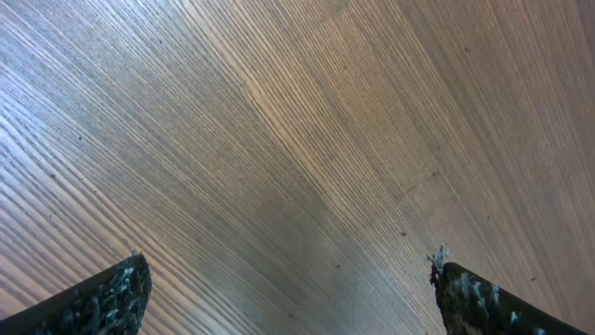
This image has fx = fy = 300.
How far from the camera would you say the surface at column 389, row 140 is? Tell me briefly.
=> Approximately 0.259 meters.
How far from the camera would you say the surface at column 457, row 71 is? Tell me briefly.
=> Approximately 0.258 meters.
How far from the camera would you say the surface at column 496, row 278 is? Tell me briefly.
=> Approximately 0.342 meters.
How far from the camera would you say the surface at column 96, row 25 is? Tell me briefly.
=> Approximately 0.186 meters.
How far from the camera would you say the surface at column 215, row 154 is? Tell me briefly.
=> Approximately 0.226 meters.
How far from the camera would you say the surface at column 413, row 188 is? Tell me briefly.
=> Approximately 0.279 meters.
Depth estimate for the surface at column 48, row 306, please. Tell me briefly.
=> 0.061 meters from the camera.
Not the pixel distance, the real one: how far is the surface at column 96, row 25 from the surface at column 413, row 188? Tell me briefly.
=> Estimated: 0.273 meters.
